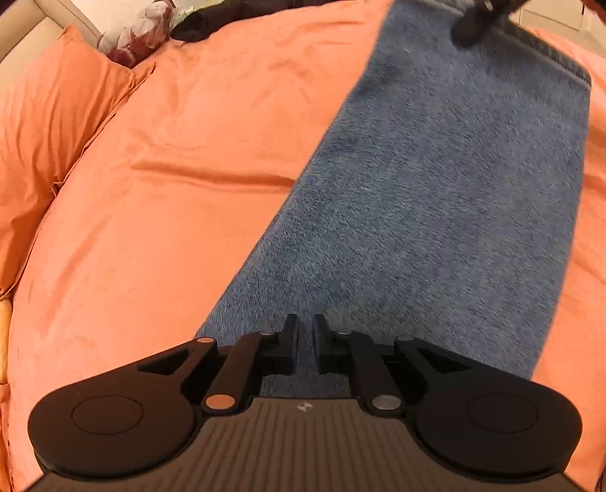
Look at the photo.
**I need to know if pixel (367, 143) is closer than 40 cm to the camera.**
Yes.

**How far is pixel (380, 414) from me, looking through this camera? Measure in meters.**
It's 0.056 m away.

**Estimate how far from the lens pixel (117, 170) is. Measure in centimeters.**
The camera is 33.7 cm from pixel (117, 170).

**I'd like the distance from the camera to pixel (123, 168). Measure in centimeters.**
It's 33.3 cm away.

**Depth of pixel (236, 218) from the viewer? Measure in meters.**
Estimated at 0.253 m.

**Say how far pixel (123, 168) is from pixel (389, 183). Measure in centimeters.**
Straight line: 37.0 cm.

